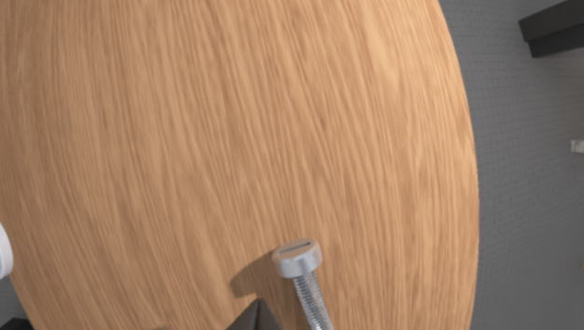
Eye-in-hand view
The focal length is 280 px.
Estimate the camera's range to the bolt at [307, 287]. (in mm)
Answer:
The bolt at [307, 287] sits about 201mm away.
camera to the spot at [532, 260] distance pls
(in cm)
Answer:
Approximately 123.1cm.
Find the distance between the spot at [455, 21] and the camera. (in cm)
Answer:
It's about 108.4cm away.
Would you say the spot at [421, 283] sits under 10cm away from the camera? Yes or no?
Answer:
No
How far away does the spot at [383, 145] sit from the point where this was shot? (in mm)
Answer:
About 223mm from the camera.
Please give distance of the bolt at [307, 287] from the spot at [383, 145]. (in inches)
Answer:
5.1in or so.
